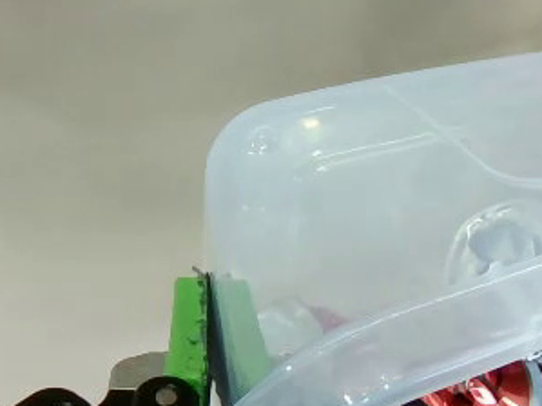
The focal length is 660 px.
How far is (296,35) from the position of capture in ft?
1.041

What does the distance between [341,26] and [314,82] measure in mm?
32

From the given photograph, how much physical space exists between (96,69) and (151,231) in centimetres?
9.8

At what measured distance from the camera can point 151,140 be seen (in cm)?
32.3

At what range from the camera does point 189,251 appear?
0.368m

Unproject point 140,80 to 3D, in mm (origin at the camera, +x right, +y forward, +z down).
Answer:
(-62, 304, -58)

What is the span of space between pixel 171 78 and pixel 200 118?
1.06 inches

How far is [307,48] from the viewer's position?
32.2 centimetres

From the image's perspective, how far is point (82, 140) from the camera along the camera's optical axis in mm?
311

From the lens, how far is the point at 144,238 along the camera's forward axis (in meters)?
0.353

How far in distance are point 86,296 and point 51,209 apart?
0.206 ft

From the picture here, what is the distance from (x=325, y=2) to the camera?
0.312 meters

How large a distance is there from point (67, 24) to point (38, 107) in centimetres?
4.4

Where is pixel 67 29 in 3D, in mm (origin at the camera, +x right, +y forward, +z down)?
(-91, 279, -78)

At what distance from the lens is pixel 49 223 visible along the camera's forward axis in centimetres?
33.0

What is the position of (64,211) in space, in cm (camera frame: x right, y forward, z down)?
(-10.7, 32.9, 0.5)

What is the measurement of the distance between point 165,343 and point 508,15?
28.3 centimetres

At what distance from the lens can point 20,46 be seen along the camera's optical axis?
0.904ft
